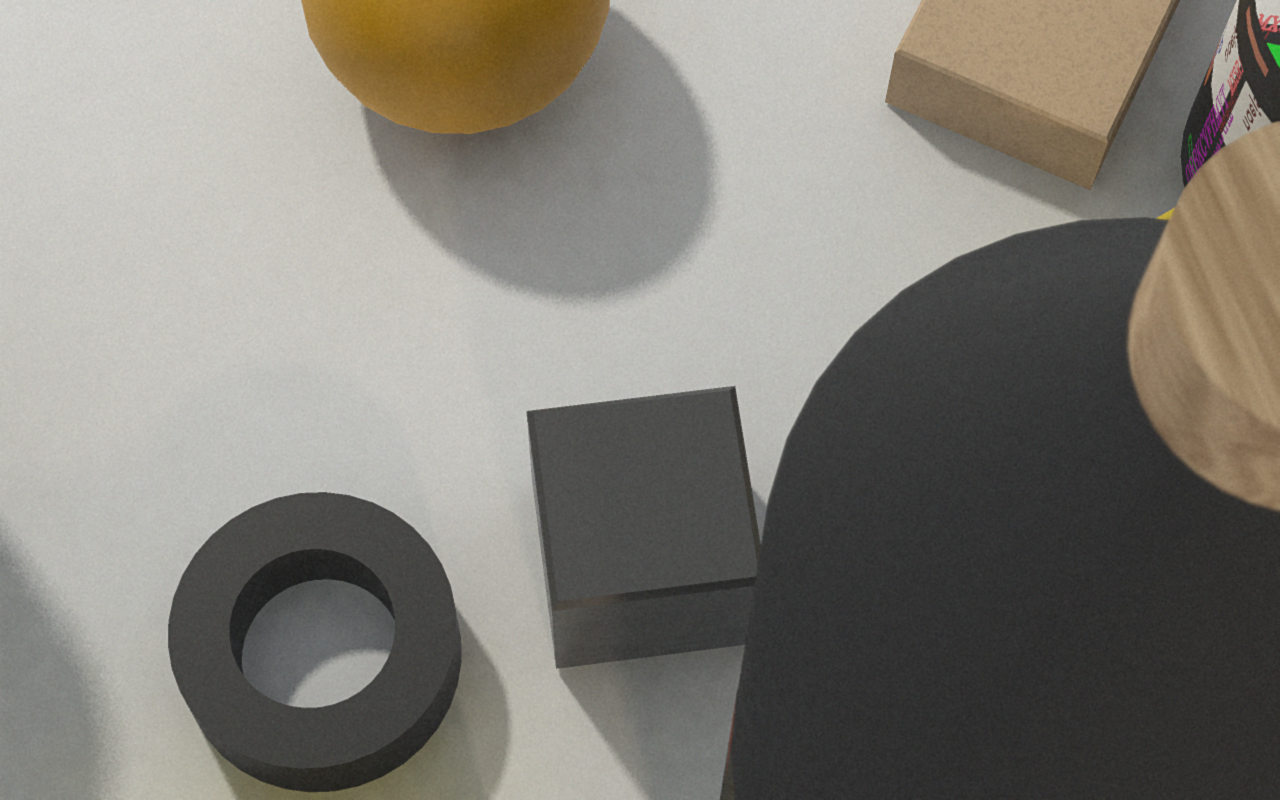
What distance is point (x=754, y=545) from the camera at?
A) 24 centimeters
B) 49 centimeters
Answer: B) 49 centimeters
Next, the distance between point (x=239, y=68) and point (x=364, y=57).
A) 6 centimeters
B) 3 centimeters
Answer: A) 6 centimeters
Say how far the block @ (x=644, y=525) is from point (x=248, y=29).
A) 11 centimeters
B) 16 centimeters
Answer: B) 16 centimeters
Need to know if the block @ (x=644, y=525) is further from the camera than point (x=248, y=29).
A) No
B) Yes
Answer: A) No
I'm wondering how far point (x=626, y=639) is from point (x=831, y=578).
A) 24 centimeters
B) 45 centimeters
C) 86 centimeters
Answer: A) 24 centimeters
